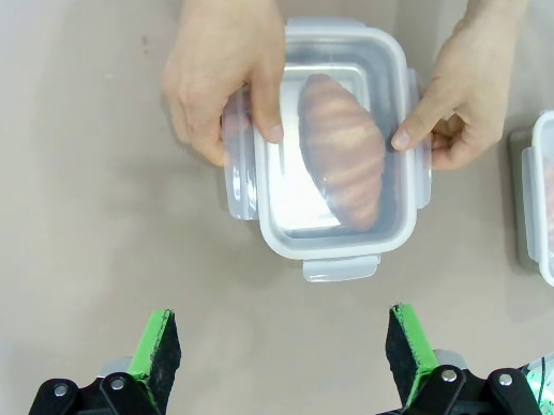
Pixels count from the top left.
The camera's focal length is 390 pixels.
Measured from the camera, the spot at (242, 324) is 14.6 inches away.
From the viewpoint of this photo, the spot at (445, 199) is 15.1 inches away.
The Euclidean distance from the spot at (511, 181) to the spot at (44, 117) measures 20.1 inches.
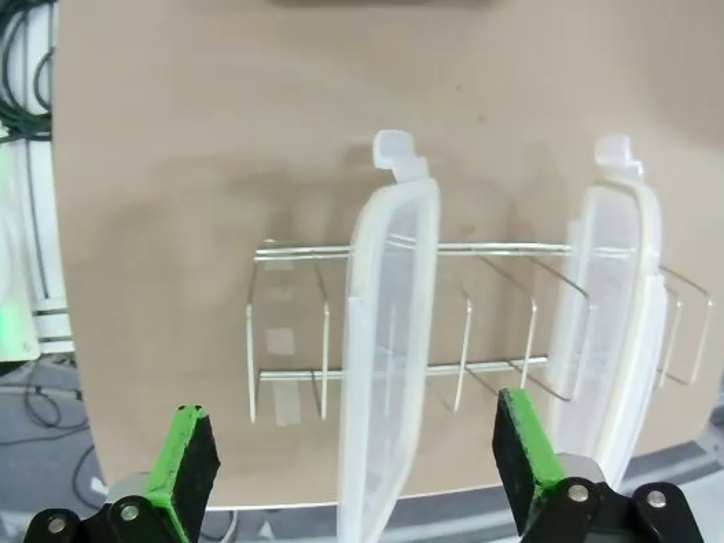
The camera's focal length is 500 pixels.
Measured from the camera, the spot at (246, 235) is 12.8 inches away.
From the viewpoint of this photo, the spot at (456, 69) is 12.5 inches away.
The Euclidean distance from the spot at (456, 69) to the spot at (715, 362) measures 15.3 inches.
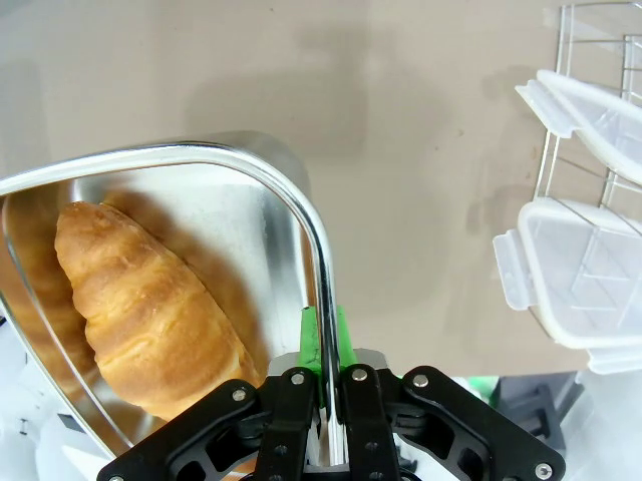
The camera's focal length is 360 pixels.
Measured from the camera, the lids at pixel (587, 292) is 9.3 inches away.
From the viewpoint of this photo, the spot at (548, 319) is 8.3 inches away.
The Euclidean distance from the spot at (548, 319) to the lids at pixel (587, 292) measures 2.6 inches.
